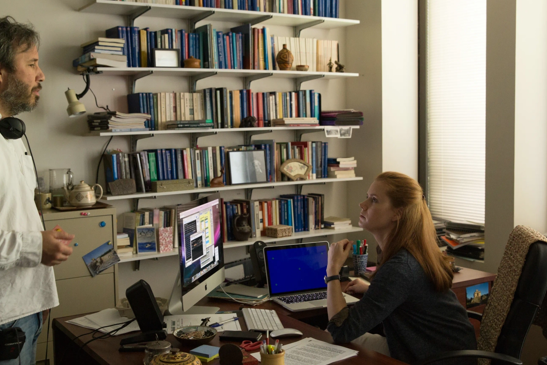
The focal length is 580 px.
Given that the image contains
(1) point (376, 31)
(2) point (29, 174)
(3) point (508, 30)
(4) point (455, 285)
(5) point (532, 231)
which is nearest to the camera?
(2) point (29, 174)

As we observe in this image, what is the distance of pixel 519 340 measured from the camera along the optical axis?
221 centimetres

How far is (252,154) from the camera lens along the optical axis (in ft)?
13.4

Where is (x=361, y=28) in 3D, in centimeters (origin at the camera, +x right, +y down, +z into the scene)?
(70, -122, 462)

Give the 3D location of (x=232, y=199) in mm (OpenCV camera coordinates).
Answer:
(-303, 122, 4195)

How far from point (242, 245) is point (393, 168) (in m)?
1.43

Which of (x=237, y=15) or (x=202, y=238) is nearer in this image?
(x=202, y=238)

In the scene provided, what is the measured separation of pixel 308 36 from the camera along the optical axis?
15.1 ft

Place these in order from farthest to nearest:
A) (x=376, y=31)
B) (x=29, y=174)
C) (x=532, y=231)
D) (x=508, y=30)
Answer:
1. (x=376, y=31)
2. (x=508, y=30)
3. (x=532, y=231)
4. (x=29, y=174)

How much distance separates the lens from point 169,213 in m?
3.76

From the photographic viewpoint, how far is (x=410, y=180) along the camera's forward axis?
231cm

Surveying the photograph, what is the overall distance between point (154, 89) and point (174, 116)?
232mm

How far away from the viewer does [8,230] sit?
1741 mm

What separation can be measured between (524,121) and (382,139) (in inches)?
43.2

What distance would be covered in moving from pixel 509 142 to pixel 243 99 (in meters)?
1.77

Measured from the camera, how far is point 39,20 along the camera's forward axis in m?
3.44

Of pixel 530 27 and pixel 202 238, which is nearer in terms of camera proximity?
pixel 202 238

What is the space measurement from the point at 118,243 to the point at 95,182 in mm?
446

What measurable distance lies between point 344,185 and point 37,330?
3.29 meters

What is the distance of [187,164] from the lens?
3.82 m

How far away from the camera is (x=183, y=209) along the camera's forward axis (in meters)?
2.53

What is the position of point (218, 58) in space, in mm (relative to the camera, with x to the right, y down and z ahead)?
(-374, -839, 3903)

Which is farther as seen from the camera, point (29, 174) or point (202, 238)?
point (202, 238)
